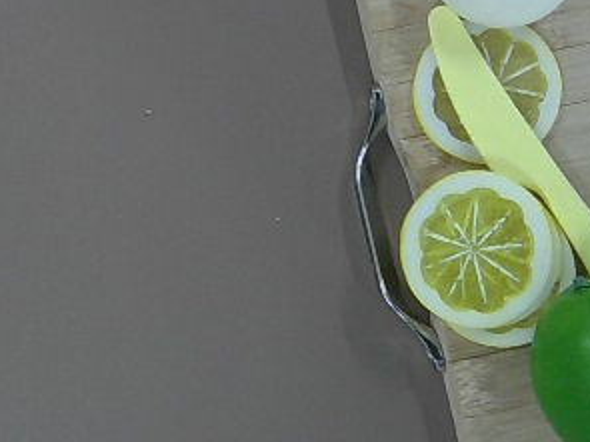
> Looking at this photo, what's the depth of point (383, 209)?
Approx. 39.2 cm.
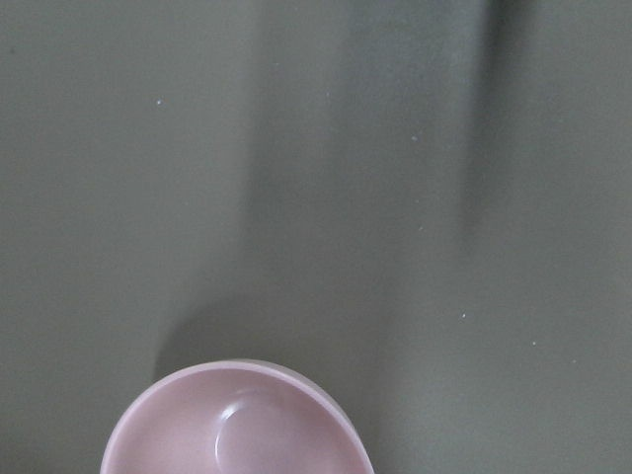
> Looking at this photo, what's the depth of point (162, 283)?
Approx. 27.2 cm.
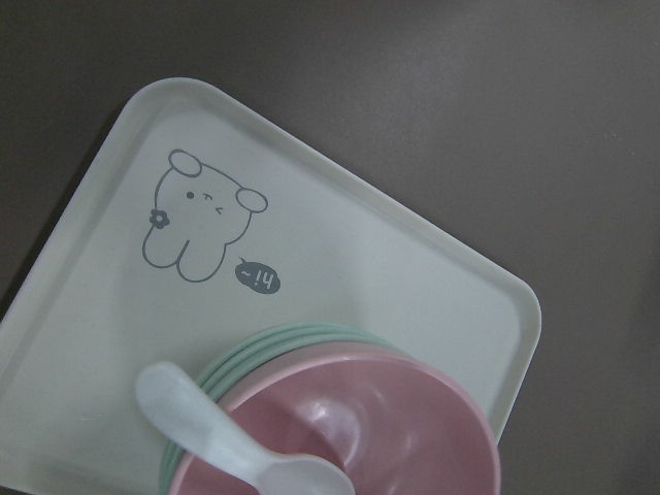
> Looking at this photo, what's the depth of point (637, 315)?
Approx. 40.5 cm.
